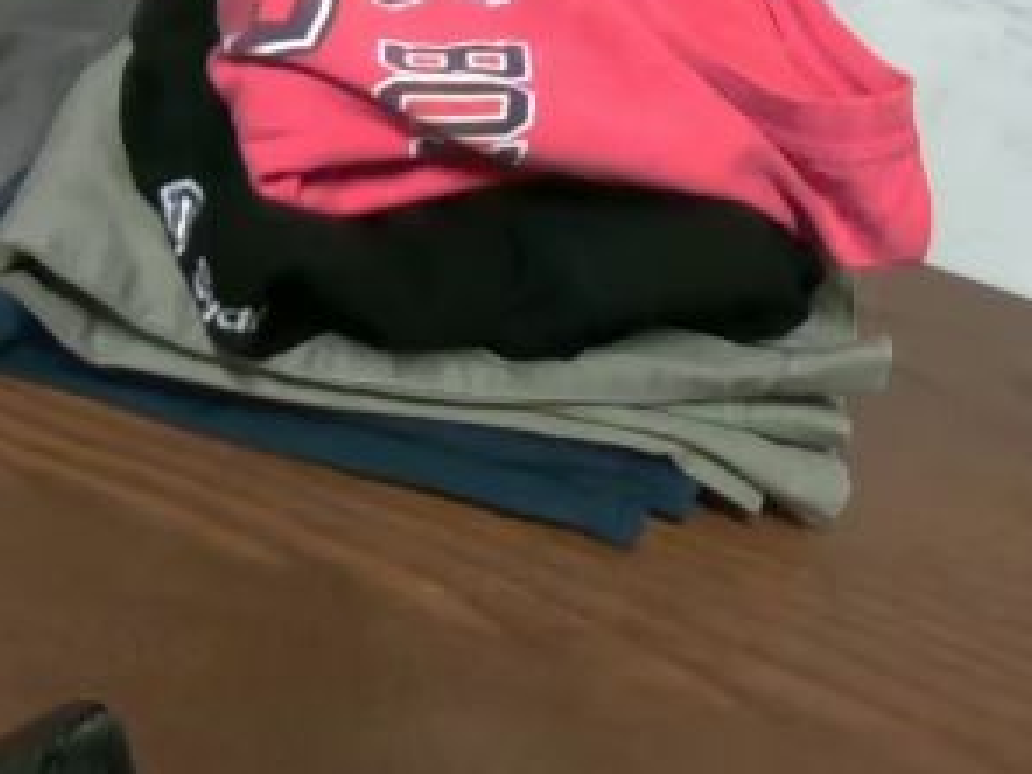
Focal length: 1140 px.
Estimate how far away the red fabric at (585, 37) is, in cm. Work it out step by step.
True span ~ 21.5 cm
Edge pixels: (221, 1), (893, 68)
Span in the image = sqrt((893 - 221)**2 + (68 - 1)**2) = 675 px
Distance from the camera = focal length * true span / span in the image = 1140 * 21.5 / 675 = 36.3 cm
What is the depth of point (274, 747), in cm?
26.8
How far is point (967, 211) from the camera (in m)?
0.594
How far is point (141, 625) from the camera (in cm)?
28.5
